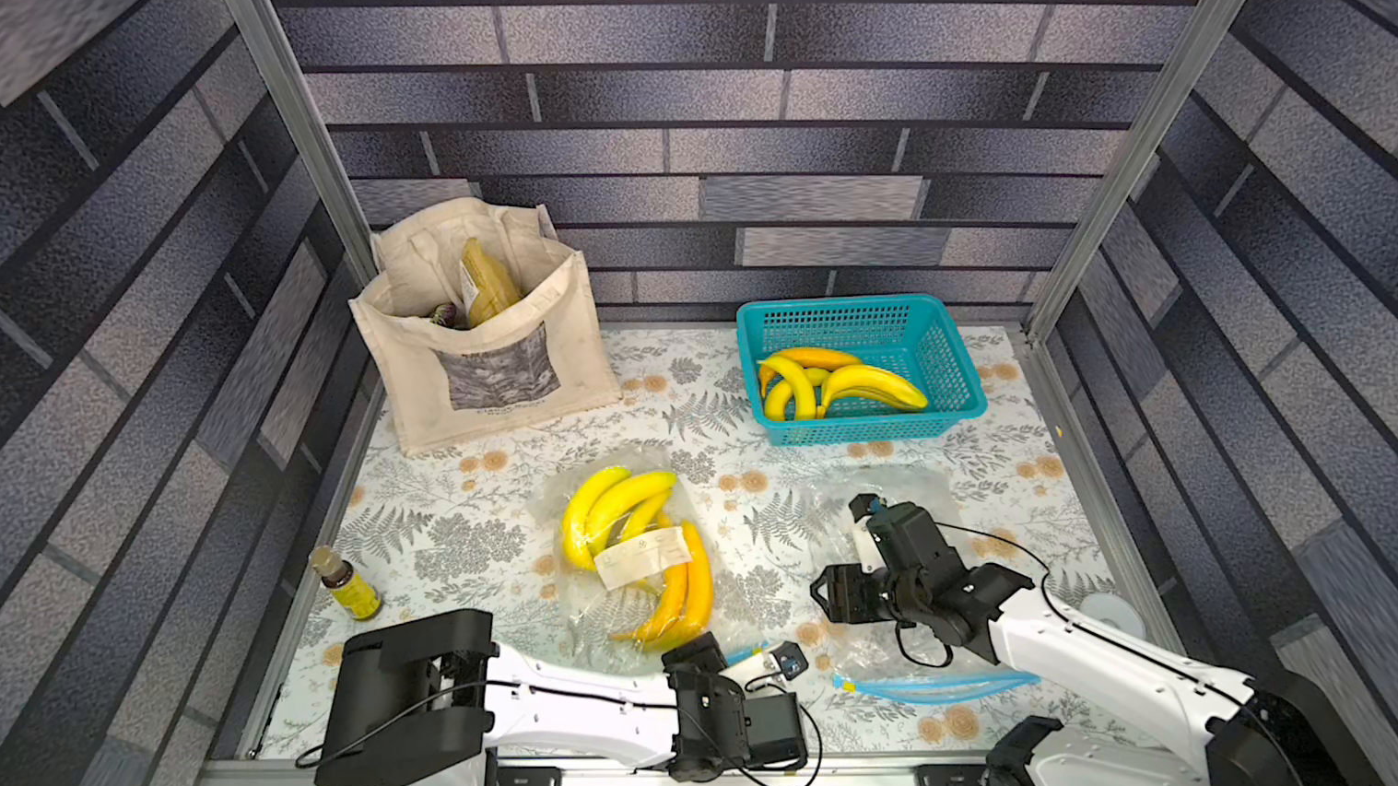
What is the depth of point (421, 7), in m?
0.85
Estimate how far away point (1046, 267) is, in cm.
117.4
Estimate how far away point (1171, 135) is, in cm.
93.6
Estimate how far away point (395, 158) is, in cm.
101.2
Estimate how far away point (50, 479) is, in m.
0.58
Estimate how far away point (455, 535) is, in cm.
97.3
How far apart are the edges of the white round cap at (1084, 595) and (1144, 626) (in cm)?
7.3
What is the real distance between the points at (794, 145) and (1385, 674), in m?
0.90
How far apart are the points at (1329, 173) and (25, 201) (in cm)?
122.9
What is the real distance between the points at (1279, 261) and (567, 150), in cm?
91.4
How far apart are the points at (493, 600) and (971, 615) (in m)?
0.61
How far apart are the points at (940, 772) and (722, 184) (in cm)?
84.8
